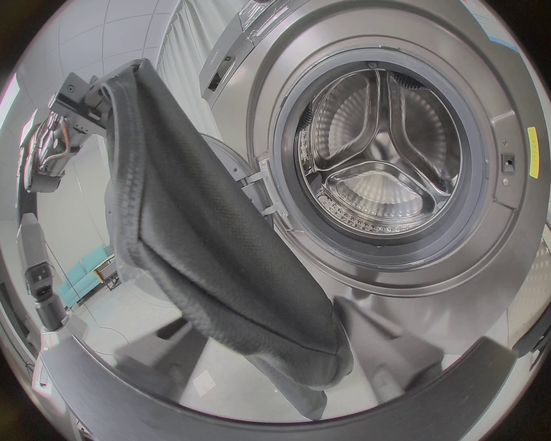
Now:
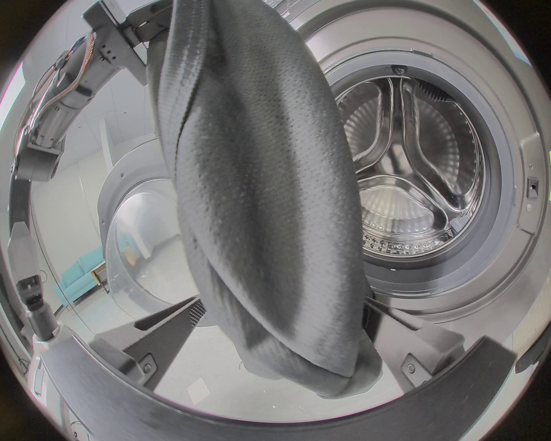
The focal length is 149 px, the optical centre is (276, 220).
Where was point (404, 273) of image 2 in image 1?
[389, 249]
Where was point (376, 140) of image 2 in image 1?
[364, 128]
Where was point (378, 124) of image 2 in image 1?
[366, 113]
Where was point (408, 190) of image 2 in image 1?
[397, 176]
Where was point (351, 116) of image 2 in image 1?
[341, 106]
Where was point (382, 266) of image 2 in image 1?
[369, 244]
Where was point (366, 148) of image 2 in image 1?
[355, 135]
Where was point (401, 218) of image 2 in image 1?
[391, 203]
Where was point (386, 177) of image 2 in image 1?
[375, 163]
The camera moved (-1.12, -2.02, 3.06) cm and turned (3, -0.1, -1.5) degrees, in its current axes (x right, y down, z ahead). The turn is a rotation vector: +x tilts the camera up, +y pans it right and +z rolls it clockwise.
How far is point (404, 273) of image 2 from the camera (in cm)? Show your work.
Match in image 1: (389, 249)
Lens distortion: too large to triangulate
Estimated depth ≈ 19.7 cm
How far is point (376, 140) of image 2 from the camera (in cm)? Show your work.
Match in image 1: (364, 128)
Lens distortion: too large to triangulate
Estimated depth ≈ 33.0 cm
